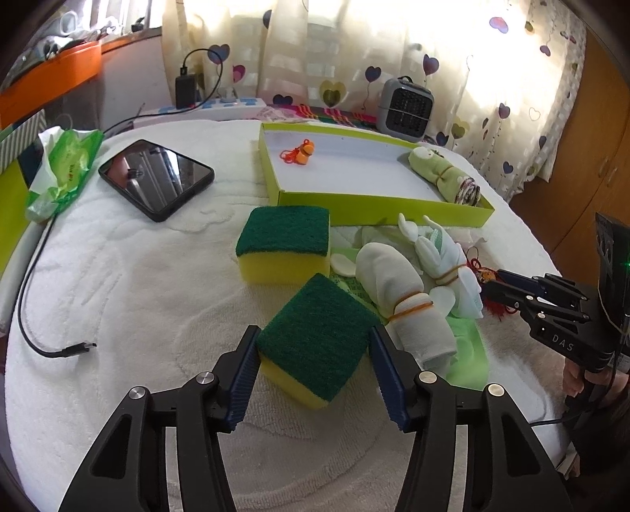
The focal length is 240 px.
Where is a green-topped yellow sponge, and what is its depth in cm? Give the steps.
Location: (315, 339)
Opposite edges: (278, 312), (355, 369)
Apparent size = √((355 − 278)² + (369 − 312)²) = 96 px
Real size ≈ 4.6 cm
Depth = focal length × real size / apparent size = 240 × 4.6 / 96 = 11.5 cm
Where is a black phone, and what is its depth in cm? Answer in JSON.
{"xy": [156, 177], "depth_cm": 19.1}
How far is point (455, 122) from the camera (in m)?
0.561
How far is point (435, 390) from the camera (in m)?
0.068
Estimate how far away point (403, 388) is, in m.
0.072
